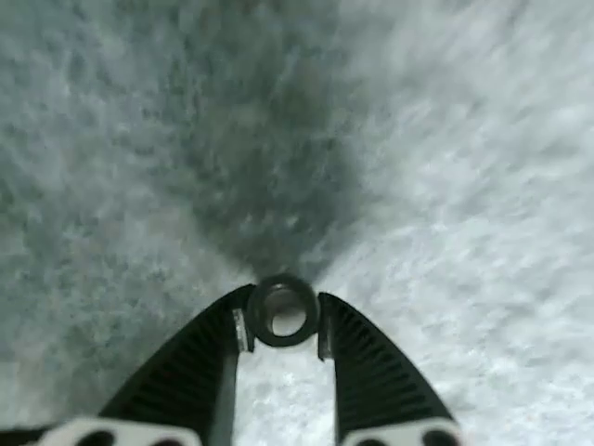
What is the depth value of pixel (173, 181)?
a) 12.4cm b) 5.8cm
a
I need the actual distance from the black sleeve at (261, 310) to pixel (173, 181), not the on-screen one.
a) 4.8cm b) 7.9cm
a
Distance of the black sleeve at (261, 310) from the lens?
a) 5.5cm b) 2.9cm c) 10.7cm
c
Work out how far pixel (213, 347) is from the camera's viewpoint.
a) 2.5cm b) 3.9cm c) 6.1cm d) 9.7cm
d
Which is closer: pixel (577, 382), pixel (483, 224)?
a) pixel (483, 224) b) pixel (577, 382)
a
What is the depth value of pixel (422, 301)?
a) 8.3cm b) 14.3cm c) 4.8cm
b
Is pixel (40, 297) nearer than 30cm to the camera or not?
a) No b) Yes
b
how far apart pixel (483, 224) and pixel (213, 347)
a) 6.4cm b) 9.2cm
b
